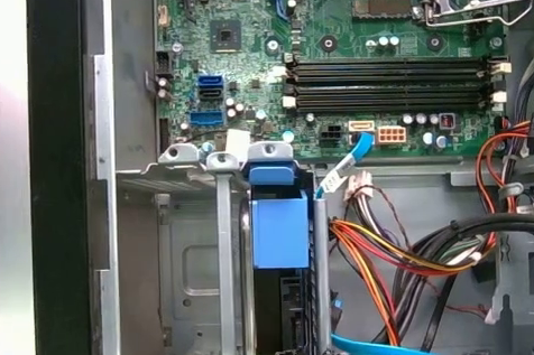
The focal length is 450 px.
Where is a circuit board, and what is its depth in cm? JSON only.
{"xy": [328, 11], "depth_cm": 30.9}
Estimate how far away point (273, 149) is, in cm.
16.8
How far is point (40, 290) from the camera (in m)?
0.149
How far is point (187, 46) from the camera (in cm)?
30.6
